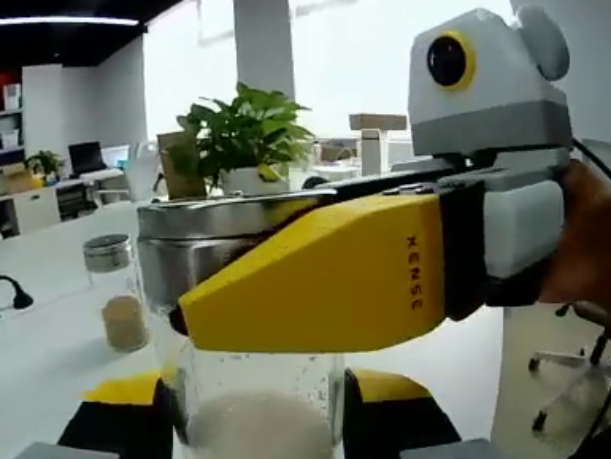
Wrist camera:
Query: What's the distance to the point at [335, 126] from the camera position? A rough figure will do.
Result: 2.50 metres
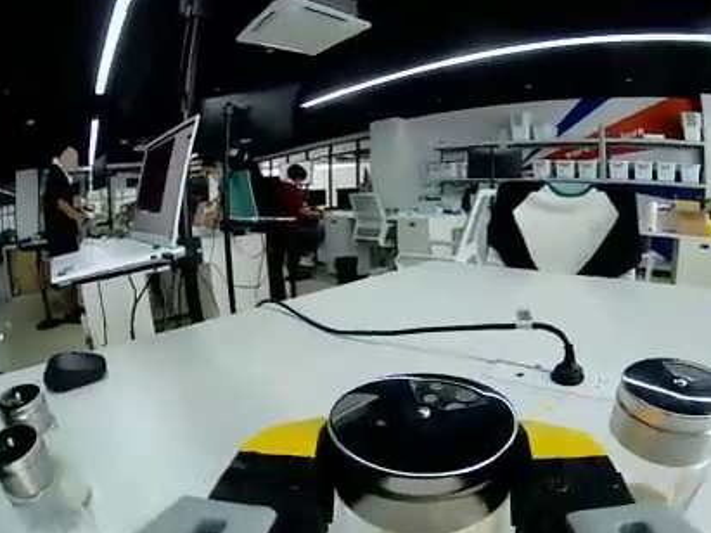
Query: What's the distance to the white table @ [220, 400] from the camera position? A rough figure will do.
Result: 0.35 metres
